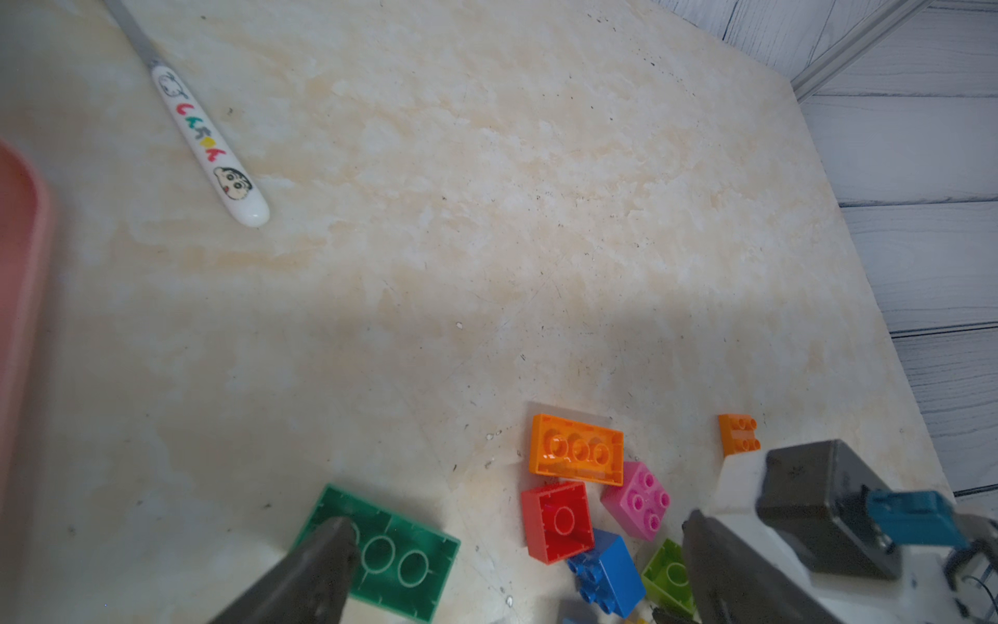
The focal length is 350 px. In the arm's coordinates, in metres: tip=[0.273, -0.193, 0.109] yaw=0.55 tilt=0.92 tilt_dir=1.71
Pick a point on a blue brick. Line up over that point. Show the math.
Blue brick: at (604, 568)
Spot straight below the gripper: (421, 500)
Error right in the picture ≈ 0.089 m
Error up in the picture ≈ -0.031 m
Picture right, in the arm's axes = (cos(yaw), sin(yaw)) = (cos(0.55), sin(0.55)) = (0.853, 0.523)
Picture up, in the arm's axes = (-sin(yaw), cos(yaw)) = (-0.523, 0.853)
Move = error right × picture right + error up × picture up = 0.089 × (0.853, 0.523) + (-0.031) × (-0.523, 0.853) = (0.092, 0.020) m
Target = tip + move = (0.273, -0.193) + (0.092, 0.020) = (0.365, -0.173) m
Distance to move = √(0.092² + 0.020²) = 0.094 m
Already lined up (within 0.02 m)? 0.094 ≥ 0.02, so no
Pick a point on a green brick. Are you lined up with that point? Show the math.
Green brick: at (407, 553)
Spot straight below the gripper: (421, 500)
Error right in the picture ≈ -0.009 m
Error up in the picture ≈ -0.018 m
Picture right, in the arm's axes = (cos(yaw), sin(yaw)) = (cos(0.55), sin(0.55)) = (0.853, 0.523)
Picture up, in the arm's axes = (-sin(yaw), cos(yaw)) = (-0.523, 0.853)
Move = error right × picture right + error up × picture up = -0.009 × (0.853, 0.523) + (-0.018) × (-0.523, 0.853) = (0.002, -0.020) m
Target = tip + move = (0.273, -0.193) + (0.002, -0.020) = (0.275, -0.213) m
Distance to move = √(0.002² + (-0.020)²) = 0.02010 m
Lined up (within 0.02 m)? 0.02010 ≥ 0.02, so no
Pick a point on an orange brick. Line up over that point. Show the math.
Orange brick: at (573, 449)
Spot straight below the gripper: (421, 500)
Error right in the picture ≈ 0.085 m
Error up in the picture ≈ 0.023 m
Picture right, in the arm's axes = (cos(yaw), sin(yaw)) = (cos(0.55), sin(0.55)) = (0.853, 0.523)
Picture up, in the arm's axes = (-sin(yaw), cos(yaw)) = (-0.523, 0.853)
Move = error right × picture right + error up × picture up = 0.085 × (0.853, 0.523) + 0.023 × (-0.523, 0.853) = (0.060, 0.064) m
Target = tip + move = (0.273, -0.193) + (0.060, 0.064) = (0.333, -0.129) m
Distance to move = √(0.060² + 0.064²) = 0.088 m
Already lined up (within 0.02 m)? 0.088 ≥ 0.02, so no
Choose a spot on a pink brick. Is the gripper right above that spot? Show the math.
Pink brick: at (635, 503)
Spot straight below the gripper: (421, 500)
Error right in the picture ≈ 0.126 m
Error up in the picture ≈ -0.005 m
Picture right, in the arm's axes = (cos(yaw), sin(yaw)) = (cos(0.55), sin(0.55)) = (0.853, 0.523)
Picture up, in the arm's axes = (-sin(yaw), cos(yaw)) = (-0.523, 0.853)
Move = error right × picture right + error up × picture up = 0.126 × (0.853, 0.523) + (-0.005) × (-0.523, 0.853) = (0.110, 0.062) m
Target = tip + move = (0.273, -0.193) + (0.110, 0.062) = (0.383, -0.131) m
Distance to move = √(0.110² + 0.062²) = 0.126 m
Lined up (within 0.02 m)? 0.126 ≥ 0.02, so no
